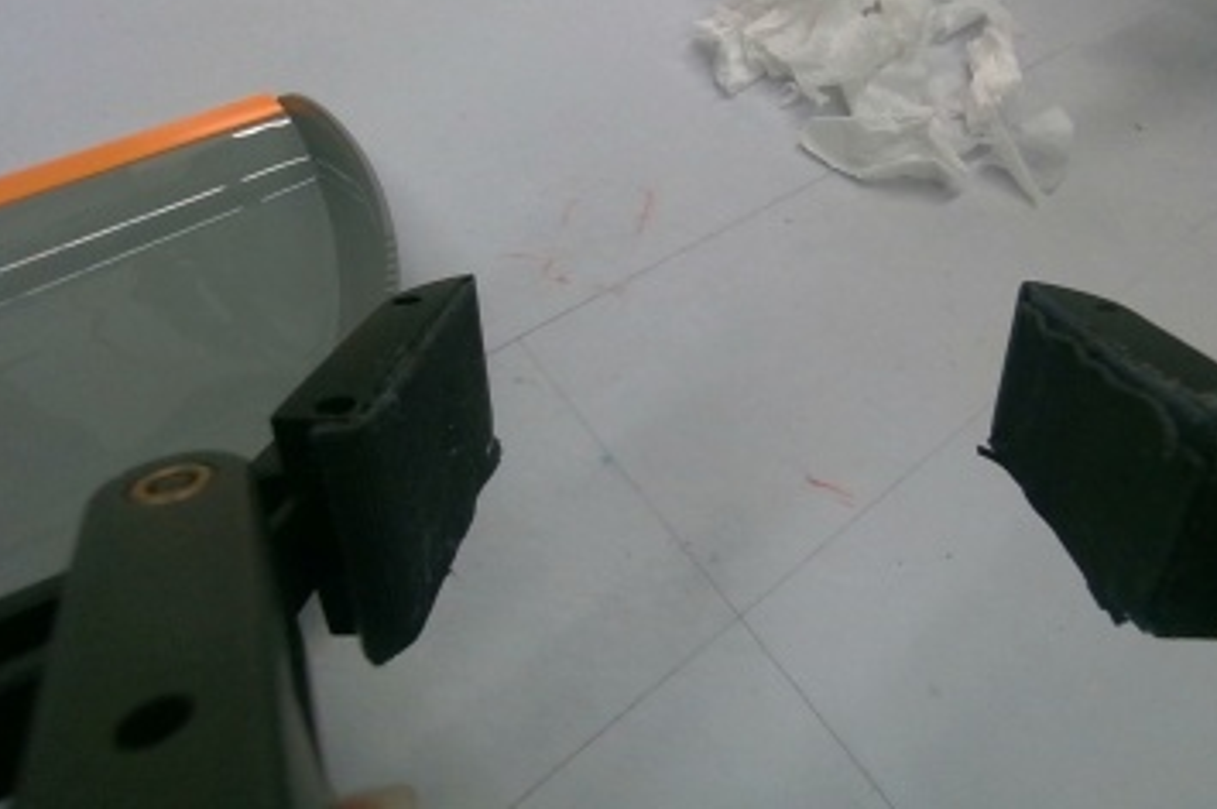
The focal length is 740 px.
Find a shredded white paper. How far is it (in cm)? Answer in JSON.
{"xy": [893, 49], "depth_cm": 25.8}
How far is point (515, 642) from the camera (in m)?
0.154
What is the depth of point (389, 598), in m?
0.079
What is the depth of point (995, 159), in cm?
24.9
